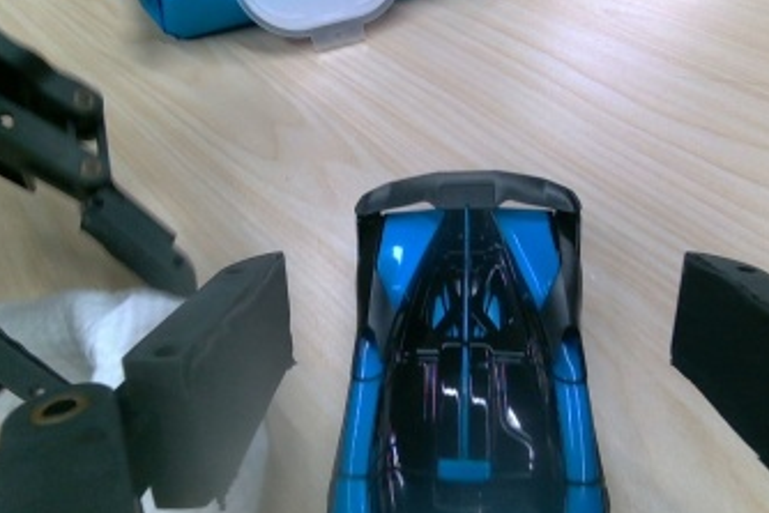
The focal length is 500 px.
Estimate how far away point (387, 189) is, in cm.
15.3
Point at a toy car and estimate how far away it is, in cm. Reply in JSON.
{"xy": [468, 440], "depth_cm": 10.9}
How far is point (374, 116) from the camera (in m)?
0.23
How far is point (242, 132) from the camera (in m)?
0.23
